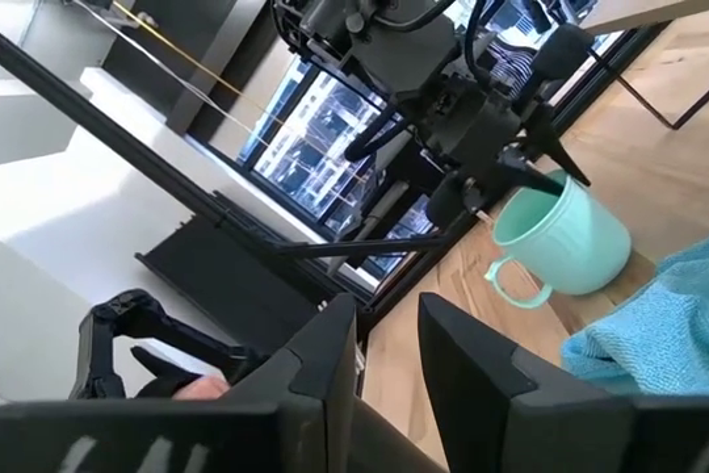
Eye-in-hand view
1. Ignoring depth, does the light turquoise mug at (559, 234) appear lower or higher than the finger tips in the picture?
The light turquoise mug at (559, 234) is higher in the picture.
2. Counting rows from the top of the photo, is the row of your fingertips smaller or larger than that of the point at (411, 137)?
The row number is larger for the fingertips.
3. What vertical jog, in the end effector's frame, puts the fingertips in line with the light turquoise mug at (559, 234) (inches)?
Move 2.6 inches down.
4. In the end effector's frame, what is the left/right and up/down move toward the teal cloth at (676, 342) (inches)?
Move 6.1 inches to the right and 2.8 inches down.
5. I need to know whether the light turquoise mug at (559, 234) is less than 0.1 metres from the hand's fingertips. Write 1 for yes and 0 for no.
0
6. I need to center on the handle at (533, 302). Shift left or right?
Right, I think.
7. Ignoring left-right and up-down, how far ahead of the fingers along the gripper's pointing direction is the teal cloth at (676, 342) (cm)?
I'd say 8.7 centimetres.
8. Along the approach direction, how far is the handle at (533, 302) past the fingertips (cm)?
27.5 centimetres.
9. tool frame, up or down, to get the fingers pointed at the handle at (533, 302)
In the gripper frame, pointing straight at the handle at (533, 302) requires the gripper to move down.
